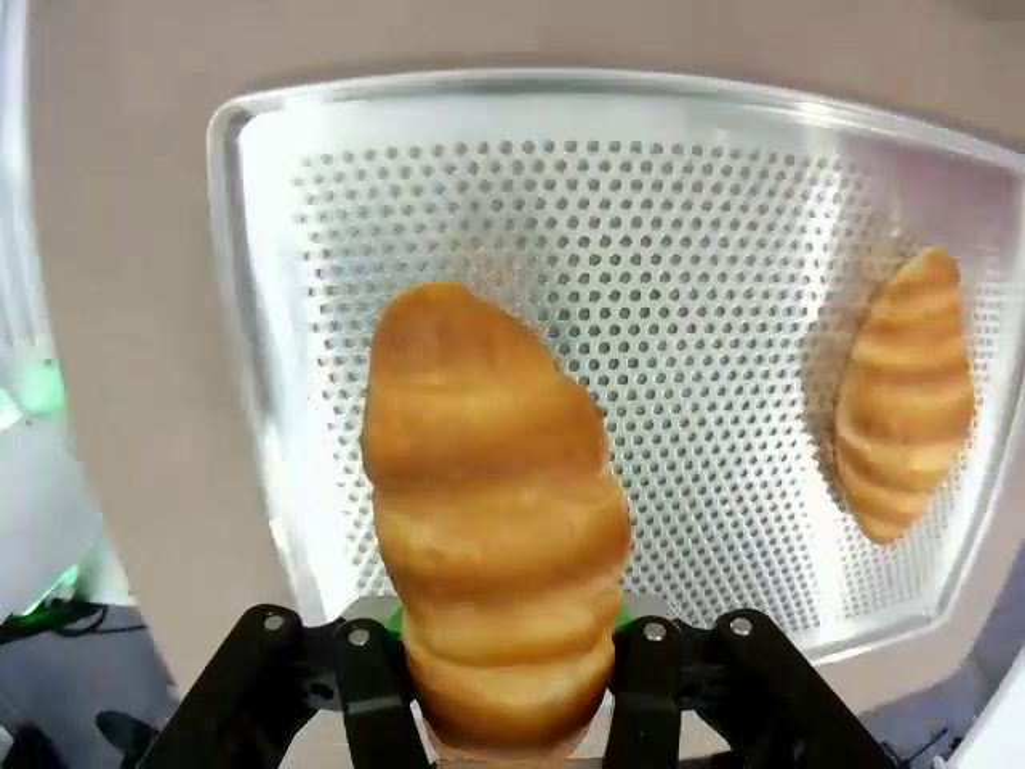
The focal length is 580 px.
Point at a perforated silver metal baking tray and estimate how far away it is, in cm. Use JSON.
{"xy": [695, 233], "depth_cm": 21.4}
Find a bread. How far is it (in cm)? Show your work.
Location: (503, 524)
Opposite edges: (380, 544), (616, 485)
Size in the image = √((616 − 380)² + (544 − 485)²) = 243 px
Actual size ≈ 4.1 cm
Distance = focal length × actual size ÷ size in the image = 580 × 4.1 ÷ 243 = 9.8 cm
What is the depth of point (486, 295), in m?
0.22
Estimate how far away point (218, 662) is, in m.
0.09
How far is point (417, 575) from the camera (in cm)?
9.1
